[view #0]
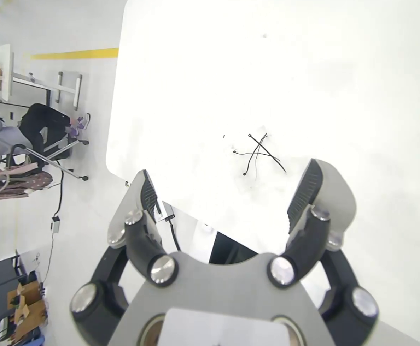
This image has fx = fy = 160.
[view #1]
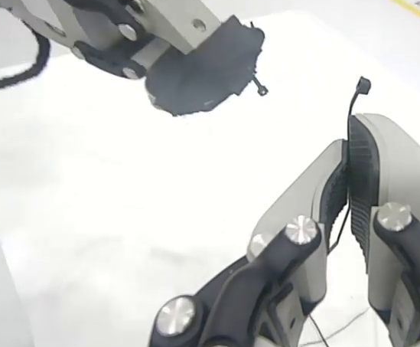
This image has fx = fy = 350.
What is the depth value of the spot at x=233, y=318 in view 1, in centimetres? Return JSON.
{"result_cm": 7}
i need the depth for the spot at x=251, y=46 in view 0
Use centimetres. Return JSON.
{"result_cm": 28}
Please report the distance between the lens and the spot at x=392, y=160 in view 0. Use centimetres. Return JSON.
{"result_cm": 19}
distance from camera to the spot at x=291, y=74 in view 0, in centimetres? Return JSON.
{"result_cm": 25}
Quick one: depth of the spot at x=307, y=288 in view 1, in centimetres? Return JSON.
{"result_cm": 8}
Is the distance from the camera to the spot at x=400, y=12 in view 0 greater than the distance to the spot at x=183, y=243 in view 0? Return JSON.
{"result": false}
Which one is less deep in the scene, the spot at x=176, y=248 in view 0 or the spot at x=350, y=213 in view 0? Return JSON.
{"result": "spot at x=350, y=213 in view 0"}
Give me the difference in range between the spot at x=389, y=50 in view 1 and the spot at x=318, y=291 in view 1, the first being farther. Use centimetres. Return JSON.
{"result_cm": 168}
